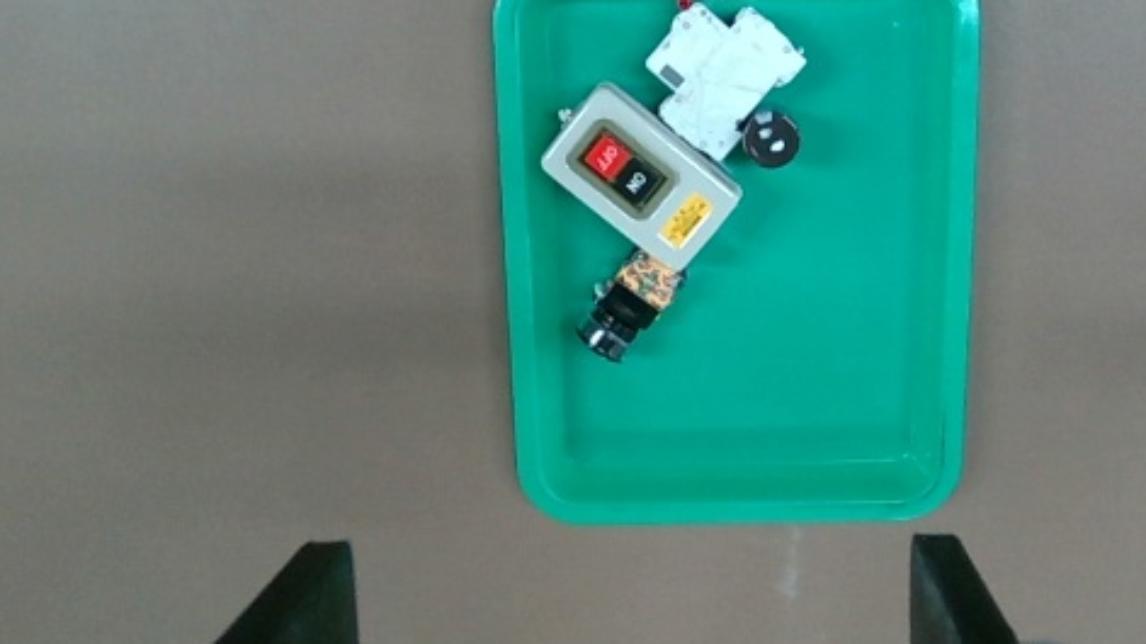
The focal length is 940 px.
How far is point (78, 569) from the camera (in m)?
0.61
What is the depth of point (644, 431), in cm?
58.5
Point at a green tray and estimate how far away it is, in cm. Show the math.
Position in the image: (795, 394)
Opposite edges: (506, 240), (970, 233)
Apparent span = √((970 − 506)² + (240 − 233)²) = 464 px
Real span ≈ 26.1 cm
Depth = focal length × real span ÷ apparent span = 940 × 26.1 ÷ 464 = 52.9 cm
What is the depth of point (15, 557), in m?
0.60
